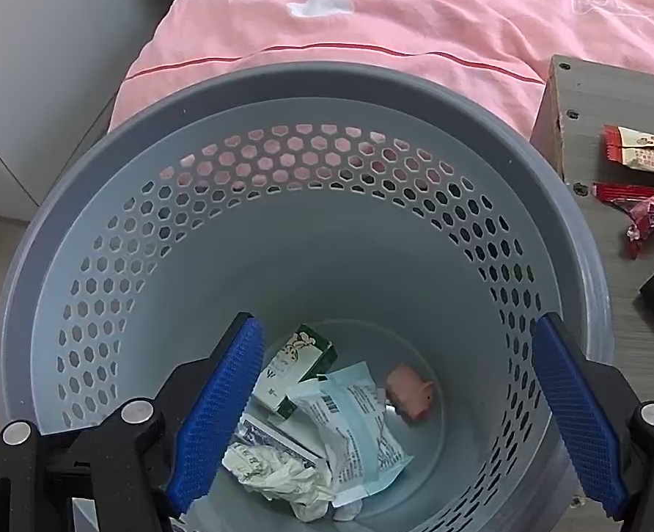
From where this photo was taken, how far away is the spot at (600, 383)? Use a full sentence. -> Judging by eye, the spot at (600, 383) is 7.8 centimeters from the camera.
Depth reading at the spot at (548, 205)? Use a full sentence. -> The range from the camera to the spot at (548, 205) is 16.1 centimeters.
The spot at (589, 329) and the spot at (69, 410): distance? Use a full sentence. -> Measured in 3D, the distance from the spot at (589, 329) to the spot at (69, 410) is 22.7 centimeters.
